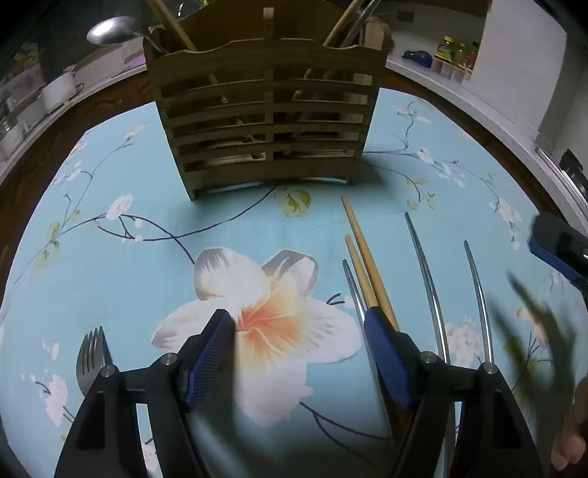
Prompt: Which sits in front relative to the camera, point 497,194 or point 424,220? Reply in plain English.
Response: It's point 424,220.

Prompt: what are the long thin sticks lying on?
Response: the blue floral tabletop

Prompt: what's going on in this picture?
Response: black gripper fingers are down among some thin sticks on a light blue flowery tabletop, with a fork off to the left and a brown slatted holder full of utensils behind.

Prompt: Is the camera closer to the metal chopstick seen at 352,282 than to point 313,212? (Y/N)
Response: Y

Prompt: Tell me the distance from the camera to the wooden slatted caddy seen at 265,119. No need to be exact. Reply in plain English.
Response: I'd say 15 cm.

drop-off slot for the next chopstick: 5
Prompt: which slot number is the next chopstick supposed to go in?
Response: it's supposed to go in slot 5.

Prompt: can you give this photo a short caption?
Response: a black gripper reaches over a floral blue table with chopsticks, a fork and a slatted utensil holder.

